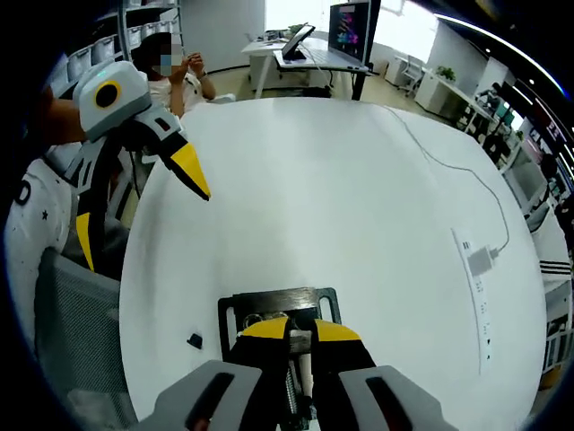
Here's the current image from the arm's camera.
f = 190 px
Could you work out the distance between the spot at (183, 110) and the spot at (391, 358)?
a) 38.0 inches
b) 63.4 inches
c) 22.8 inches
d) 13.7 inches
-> a
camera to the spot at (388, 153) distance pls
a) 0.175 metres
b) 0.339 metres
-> b
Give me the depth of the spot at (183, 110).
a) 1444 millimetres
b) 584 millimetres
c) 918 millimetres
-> b
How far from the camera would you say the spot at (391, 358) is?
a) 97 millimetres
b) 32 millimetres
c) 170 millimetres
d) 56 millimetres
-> c
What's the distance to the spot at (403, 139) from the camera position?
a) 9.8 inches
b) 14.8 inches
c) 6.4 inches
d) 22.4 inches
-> b
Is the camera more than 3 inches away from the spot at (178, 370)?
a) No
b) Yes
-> b
